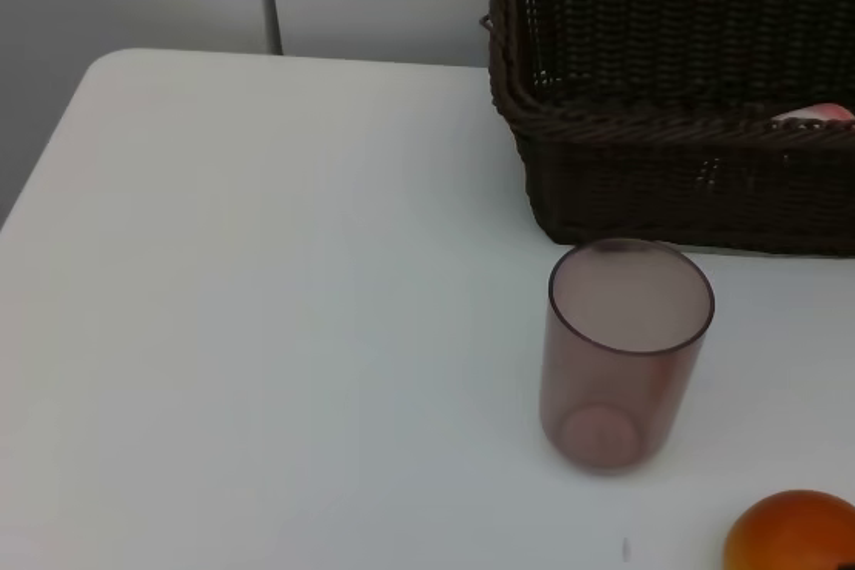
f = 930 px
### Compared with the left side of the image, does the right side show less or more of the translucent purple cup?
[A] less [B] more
B

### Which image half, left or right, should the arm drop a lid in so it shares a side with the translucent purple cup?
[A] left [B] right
B

